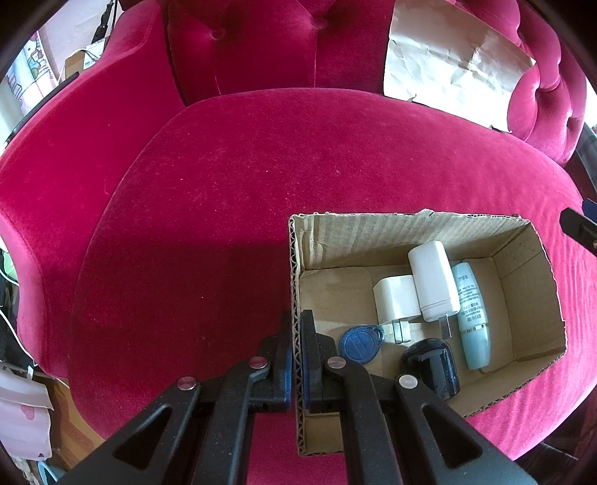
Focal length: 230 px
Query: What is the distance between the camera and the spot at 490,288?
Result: approx. 15.3 cm
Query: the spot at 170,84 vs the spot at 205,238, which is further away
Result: the spot at 170,84
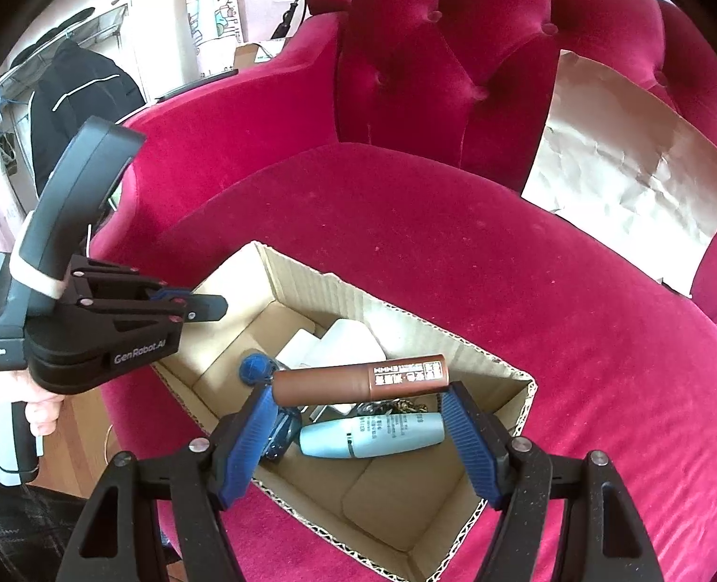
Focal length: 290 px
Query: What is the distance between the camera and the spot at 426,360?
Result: approx. 10.3 cm
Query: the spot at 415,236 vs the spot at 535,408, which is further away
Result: the spot at 415,236
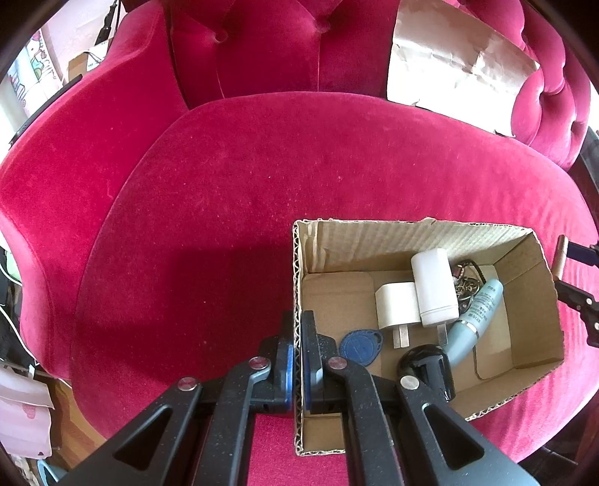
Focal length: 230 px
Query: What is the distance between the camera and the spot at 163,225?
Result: approx. 21.2 cm
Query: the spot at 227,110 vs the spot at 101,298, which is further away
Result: the spot at 227,110
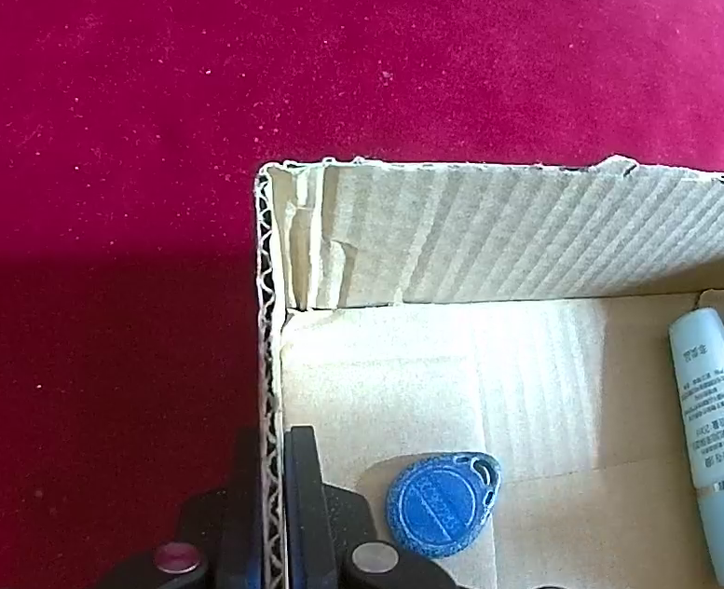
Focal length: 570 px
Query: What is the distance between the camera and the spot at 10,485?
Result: approx. 13.6 cm
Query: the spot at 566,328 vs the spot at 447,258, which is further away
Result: the spot at 566,328
